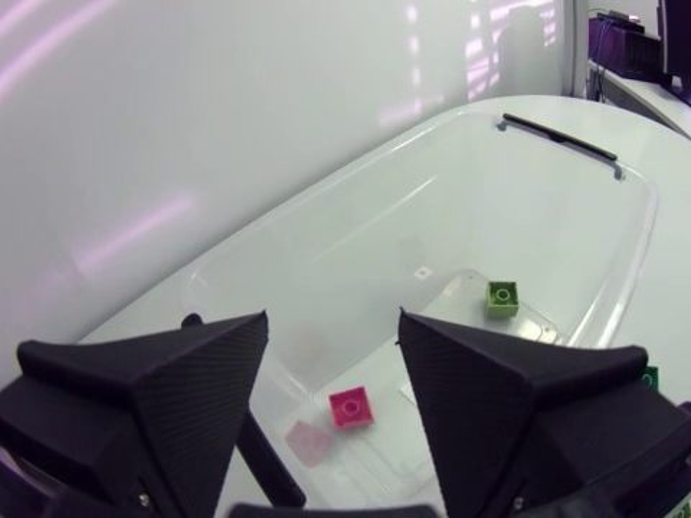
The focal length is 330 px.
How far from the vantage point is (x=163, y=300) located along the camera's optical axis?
419 mm

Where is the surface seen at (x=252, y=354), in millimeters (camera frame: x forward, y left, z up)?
(90, 27, -28)

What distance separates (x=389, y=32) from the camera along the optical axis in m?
0.49

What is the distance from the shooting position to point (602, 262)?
1.033 ft

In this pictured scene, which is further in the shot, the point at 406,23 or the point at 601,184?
the point at 406,23

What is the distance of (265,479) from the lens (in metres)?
0.09

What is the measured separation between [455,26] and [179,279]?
774 mm

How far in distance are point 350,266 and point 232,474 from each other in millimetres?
223

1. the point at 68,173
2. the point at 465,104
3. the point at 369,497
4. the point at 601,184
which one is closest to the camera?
the point at 601,184

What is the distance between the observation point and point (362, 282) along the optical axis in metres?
0.26

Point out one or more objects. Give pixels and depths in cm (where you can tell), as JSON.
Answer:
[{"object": "pink brick", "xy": [349, 407], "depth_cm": 26.8}, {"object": "clear container", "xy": [605, 216]}, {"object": "green brick", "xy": [503, 297], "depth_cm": 30.4}]

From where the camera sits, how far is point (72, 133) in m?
0.27

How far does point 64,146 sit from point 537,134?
19.92 inches

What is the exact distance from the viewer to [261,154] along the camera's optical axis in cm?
47.1

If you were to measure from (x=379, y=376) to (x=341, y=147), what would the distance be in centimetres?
41.2

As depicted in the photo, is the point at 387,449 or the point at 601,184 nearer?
the point at 601,184

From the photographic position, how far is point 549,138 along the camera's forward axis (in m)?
0.20

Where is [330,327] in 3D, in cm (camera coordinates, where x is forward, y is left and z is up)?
(25.8, 1.2, -5.5)
